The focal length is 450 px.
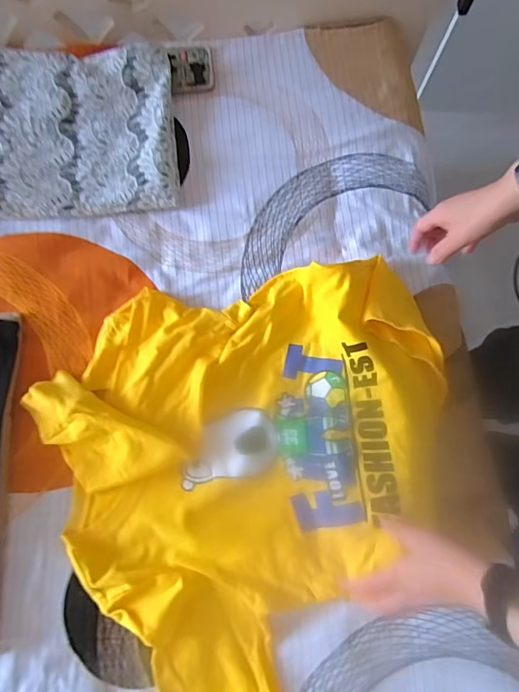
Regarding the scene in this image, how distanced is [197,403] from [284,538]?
0.631ft

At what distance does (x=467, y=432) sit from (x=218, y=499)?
0.31 metres

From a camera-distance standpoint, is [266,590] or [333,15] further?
[333,15]

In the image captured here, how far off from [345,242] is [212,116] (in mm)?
276

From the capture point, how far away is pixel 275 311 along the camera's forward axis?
590 mm

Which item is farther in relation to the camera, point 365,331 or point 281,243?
point 281,243

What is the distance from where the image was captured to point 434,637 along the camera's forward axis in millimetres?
540

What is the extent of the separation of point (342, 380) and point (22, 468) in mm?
415

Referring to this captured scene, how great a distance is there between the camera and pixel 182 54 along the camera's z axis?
2.170ft

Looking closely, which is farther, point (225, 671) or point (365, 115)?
point (365, 115)

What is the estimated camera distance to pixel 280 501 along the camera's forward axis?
57.2 centimetres

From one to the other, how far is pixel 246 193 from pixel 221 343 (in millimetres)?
226

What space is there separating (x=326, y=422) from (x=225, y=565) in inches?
8.17

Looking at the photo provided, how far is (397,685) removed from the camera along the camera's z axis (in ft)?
1.78

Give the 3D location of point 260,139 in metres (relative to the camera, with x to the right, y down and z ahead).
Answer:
(0.000, -0.305, 0.654)

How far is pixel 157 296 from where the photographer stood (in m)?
0.60

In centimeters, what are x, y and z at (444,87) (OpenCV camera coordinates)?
(39.1, -55.1, 96.0)

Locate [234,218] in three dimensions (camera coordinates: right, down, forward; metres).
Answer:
(-0.037, -0.186, 0.642)

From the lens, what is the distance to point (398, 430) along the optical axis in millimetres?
535

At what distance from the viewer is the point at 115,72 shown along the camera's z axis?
62.3cm

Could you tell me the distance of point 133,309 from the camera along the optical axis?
0.59 m
